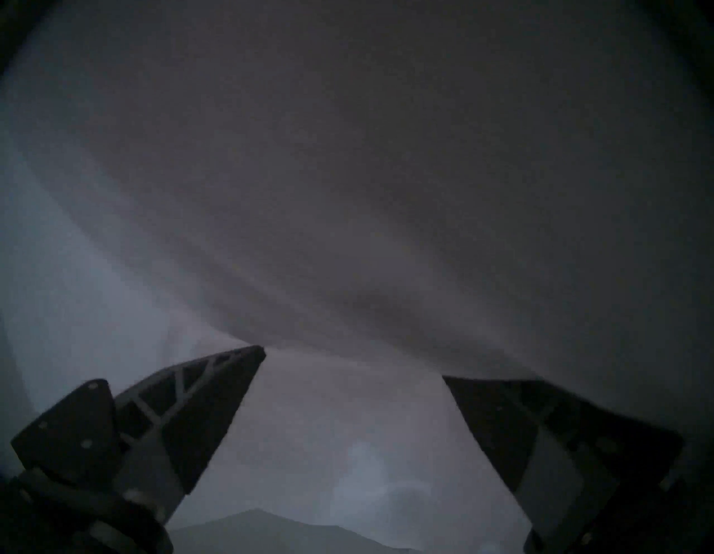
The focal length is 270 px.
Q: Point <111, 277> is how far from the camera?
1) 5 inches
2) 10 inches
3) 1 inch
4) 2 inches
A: 2
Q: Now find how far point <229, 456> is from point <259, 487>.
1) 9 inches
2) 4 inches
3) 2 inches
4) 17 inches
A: 2
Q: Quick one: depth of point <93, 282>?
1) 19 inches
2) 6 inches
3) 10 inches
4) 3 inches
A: 3
